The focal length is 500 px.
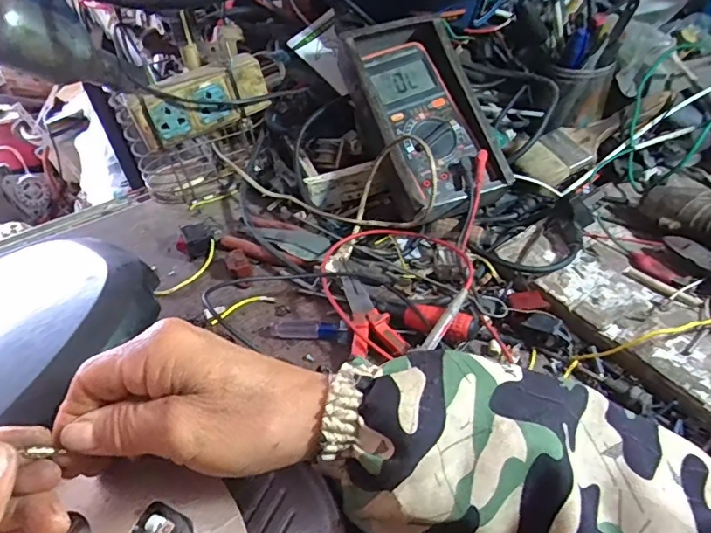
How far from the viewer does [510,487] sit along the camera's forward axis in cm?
22.9

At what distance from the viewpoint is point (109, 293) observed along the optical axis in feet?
1.154

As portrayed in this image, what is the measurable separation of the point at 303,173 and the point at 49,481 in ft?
1.260

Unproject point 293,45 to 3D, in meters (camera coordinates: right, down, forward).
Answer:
(-0.071, -0.250, 0.570)

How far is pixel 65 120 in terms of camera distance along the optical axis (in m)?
1.839

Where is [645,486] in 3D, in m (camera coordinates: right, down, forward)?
(0.134, 0.102, 0.233)

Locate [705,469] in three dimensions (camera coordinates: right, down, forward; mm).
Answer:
(172, 100, 246)

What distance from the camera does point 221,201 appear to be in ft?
1.949

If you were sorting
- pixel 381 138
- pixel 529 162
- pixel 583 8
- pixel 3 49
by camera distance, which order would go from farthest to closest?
pixel 583 8
pixel 529 162
pixel 381 138
pixel 3 49

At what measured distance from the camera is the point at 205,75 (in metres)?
0.492

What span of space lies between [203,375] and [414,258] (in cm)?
30.9

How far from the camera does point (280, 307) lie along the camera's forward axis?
46.6 cm

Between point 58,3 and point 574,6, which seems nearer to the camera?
point 58,3

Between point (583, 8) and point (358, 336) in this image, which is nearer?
point (358, 336)

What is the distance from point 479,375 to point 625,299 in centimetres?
25.1

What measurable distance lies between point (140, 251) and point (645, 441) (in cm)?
48.5

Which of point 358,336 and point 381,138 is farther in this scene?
point 381,138

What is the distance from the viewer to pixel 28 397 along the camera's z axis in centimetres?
29.1

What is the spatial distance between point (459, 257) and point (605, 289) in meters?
0.128

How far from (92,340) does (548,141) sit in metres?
0.520

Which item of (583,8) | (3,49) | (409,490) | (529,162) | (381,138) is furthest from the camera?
(583,8)

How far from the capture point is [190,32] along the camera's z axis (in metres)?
0.499

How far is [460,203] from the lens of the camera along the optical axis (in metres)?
0.491
